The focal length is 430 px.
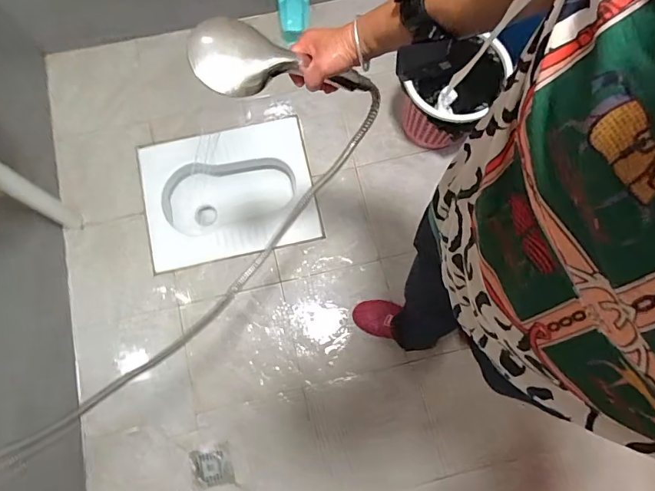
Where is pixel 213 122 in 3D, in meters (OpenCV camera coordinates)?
(-0.366, -0.394, 1.363)

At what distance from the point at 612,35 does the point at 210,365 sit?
1228 millimetres

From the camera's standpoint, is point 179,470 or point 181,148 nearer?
point 179,470

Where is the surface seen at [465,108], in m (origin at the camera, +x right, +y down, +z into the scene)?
(0.353, -0.351, 1.120)

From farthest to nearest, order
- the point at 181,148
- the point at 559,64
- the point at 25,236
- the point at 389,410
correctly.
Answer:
the point at 181,148 → the point at 389,410 → the point at 25,236 → the point at 559,64

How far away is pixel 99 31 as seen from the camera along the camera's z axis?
1.323m

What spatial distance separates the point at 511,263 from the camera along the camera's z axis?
0.307m

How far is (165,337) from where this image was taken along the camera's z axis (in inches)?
48.07

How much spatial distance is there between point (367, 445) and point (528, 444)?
1.454 ft

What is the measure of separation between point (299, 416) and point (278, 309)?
30.8cm

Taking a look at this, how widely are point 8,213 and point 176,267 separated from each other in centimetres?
43.6

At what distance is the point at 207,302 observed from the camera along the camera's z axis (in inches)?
49.99

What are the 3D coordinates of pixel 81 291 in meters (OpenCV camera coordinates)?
(-0.721, 0.136, 1.236)

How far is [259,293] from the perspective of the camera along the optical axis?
1.270m

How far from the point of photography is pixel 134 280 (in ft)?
4.288

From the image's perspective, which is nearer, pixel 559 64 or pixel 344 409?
pixel 559 64

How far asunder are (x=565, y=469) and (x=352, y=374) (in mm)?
619

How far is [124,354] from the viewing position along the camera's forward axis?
1.162 meters

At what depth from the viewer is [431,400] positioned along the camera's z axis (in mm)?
1240

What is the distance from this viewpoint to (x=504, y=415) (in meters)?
1.230

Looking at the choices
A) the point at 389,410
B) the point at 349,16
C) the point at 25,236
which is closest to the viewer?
the point at 25,236

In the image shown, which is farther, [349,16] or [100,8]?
[349,16]

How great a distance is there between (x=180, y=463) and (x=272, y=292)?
531 millimetres
